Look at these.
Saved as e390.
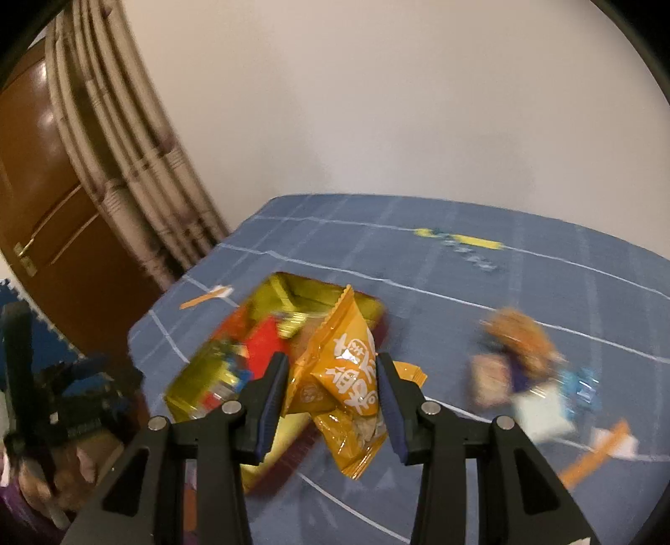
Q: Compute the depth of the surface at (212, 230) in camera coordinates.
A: approximately 107.7 cm
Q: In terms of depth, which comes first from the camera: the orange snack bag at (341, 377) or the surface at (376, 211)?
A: the orange snack bag at (341, 377)
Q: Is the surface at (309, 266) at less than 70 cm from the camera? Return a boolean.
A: true
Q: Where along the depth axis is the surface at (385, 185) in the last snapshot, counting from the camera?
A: approximately 50.3 cm
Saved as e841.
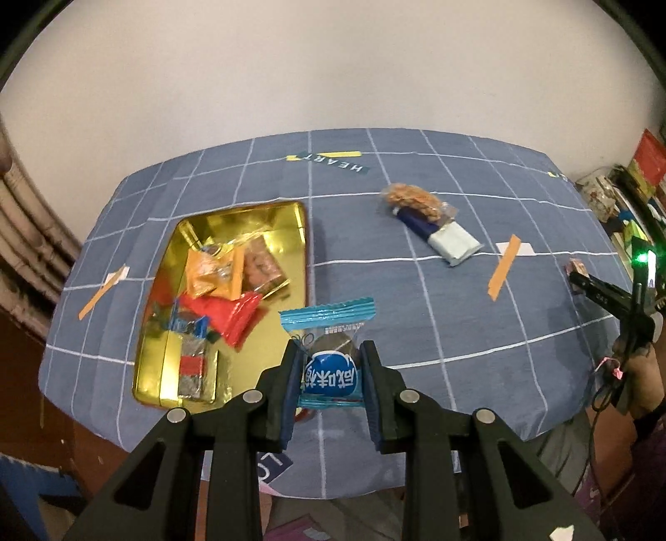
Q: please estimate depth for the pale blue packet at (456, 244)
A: approximately 28.6 cm
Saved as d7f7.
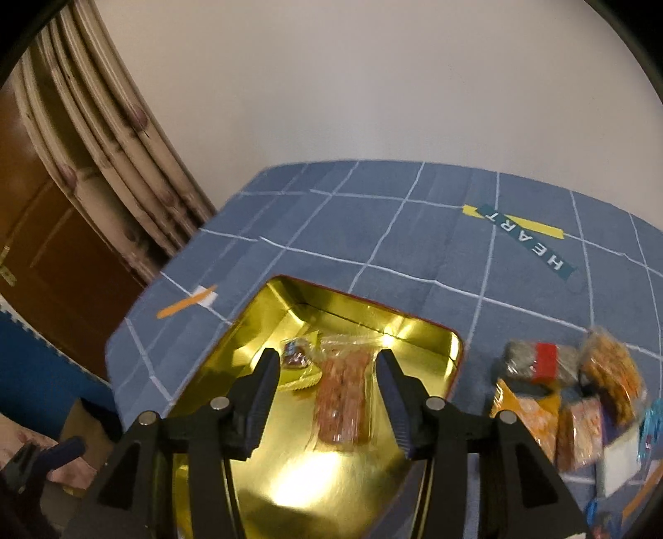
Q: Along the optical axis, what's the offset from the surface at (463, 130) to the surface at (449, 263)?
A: approximately -4.7 cm
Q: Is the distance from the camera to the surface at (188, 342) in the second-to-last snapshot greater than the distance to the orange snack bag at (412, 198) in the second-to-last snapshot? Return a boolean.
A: false
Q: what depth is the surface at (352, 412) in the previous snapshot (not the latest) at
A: approximately 21.2 cm
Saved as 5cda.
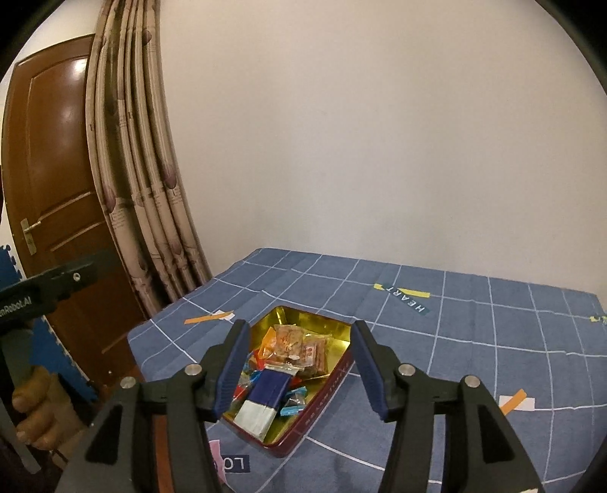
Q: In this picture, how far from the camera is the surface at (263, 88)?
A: approximately 56.3 cm
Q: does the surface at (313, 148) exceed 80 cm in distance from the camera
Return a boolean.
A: false
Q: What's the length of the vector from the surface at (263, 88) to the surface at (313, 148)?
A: approximately 26.5 cm
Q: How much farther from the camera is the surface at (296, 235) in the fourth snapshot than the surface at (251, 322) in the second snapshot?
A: 49.8 cm
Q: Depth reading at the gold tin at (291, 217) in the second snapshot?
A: approximately 30.7 cm
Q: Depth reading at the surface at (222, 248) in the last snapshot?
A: approximately 106.5 cm
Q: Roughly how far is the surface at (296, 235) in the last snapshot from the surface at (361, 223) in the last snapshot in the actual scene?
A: approximately 23.4 cm
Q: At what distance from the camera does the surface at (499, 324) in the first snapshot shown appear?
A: approximately 20.2 cm
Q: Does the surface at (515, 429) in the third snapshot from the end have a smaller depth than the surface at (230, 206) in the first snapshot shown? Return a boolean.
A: true
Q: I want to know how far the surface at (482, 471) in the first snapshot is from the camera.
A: approximately 5.8 cm
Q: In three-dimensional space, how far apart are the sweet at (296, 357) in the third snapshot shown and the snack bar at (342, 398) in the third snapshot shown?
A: approximately 5.2 cm
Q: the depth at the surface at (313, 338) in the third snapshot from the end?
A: approximately 10.9 cm
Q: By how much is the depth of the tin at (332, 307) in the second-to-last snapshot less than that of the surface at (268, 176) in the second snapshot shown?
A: 18.1 cm
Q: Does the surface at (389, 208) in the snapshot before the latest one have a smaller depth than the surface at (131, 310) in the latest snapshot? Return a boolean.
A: true
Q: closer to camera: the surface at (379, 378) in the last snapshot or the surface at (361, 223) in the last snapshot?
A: the surface at (379, 378) in the last snapshot
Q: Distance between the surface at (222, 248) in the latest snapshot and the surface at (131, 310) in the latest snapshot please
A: approximately 59.3 cm
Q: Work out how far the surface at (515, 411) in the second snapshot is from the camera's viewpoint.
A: approximately 19.0 cm
